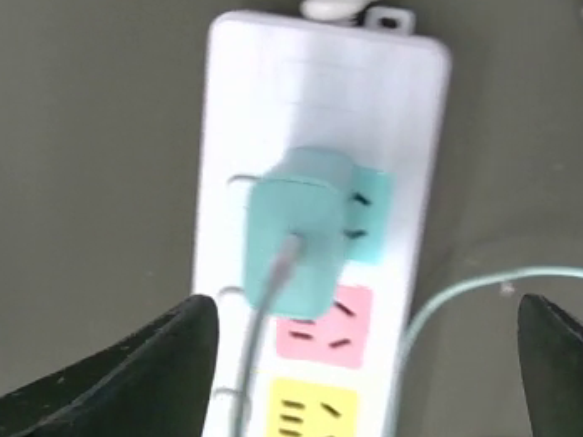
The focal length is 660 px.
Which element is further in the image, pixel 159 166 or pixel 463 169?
pixel 159 166

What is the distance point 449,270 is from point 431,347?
0.035 meters

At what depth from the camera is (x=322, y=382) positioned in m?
0.245

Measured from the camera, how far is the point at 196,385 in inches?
5.25

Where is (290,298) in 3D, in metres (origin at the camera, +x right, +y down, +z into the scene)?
(0.000, 0.023, 0.191)

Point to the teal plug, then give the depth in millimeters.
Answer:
(297,228), 184 millimeters

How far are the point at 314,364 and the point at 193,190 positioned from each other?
8.3 centimetres

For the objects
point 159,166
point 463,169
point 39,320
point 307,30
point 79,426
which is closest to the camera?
point 79,426

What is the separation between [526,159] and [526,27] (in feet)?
0.156

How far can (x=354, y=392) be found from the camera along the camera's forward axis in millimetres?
243

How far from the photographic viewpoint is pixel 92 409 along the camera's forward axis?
88 millimetres

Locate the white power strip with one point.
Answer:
(335,81)

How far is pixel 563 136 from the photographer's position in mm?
230

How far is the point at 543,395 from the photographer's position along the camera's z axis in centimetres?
11.9

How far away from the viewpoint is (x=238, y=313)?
24.4 cm

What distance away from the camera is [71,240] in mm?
283

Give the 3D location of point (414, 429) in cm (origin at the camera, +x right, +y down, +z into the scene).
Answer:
(5.3, 9.0, 27.6)

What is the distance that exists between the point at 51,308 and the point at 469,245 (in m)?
0.179
